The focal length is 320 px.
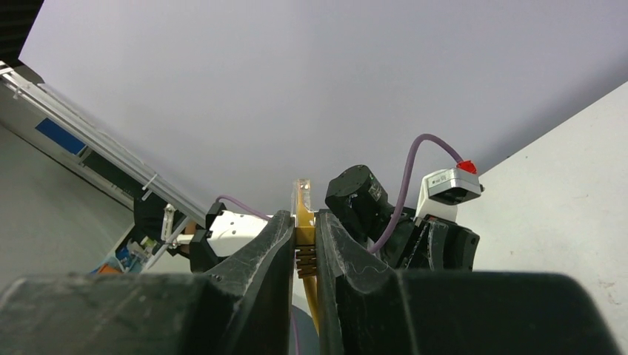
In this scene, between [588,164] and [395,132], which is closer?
[588,164]

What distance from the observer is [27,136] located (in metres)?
2.617

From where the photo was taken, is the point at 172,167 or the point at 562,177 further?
the point at 172,167

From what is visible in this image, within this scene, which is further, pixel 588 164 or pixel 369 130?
pixel 369 130

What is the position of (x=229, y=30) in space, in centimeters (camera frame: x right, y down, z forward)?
(-16.7, -29.6, 64.7)

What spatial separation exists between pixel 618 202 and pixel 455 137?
1.027ft

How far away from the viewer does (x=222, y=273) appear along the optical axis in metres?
0.076

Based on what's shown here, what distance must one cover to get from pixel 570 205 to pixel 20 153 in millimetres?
3447

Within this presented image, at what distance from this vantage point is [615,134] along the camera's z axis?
1.889 ft

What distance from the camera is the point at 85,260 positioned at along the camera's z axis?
2.418m

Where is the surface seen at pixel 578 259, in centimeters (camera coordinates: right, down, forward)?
(41.1, 12.8, 48.8)

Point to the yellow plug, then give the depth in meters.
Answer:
(303,203), 0.144 meters

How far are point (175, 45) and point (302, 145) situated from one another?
1.136ft

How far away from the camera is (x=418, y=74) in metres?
0.673

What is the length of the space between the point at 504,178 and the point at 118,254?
281.9 cm

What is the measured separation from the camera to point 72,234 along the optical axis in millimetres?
2468

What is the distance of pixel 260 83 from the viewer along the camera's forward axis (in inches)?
27.49

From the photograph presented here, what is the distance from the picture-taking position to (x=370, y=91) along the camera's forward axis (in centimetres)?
69.6
